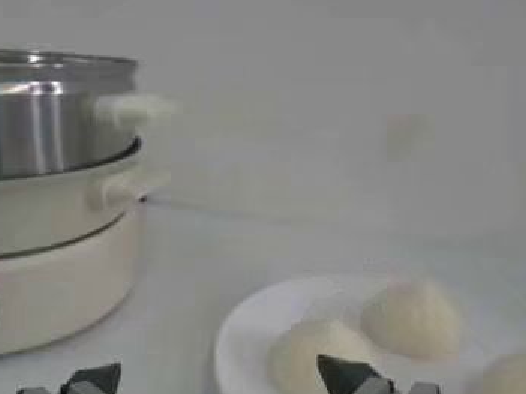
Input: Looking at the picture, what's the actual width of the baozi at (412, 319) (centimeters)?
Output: Around 8.6 centimeters across.
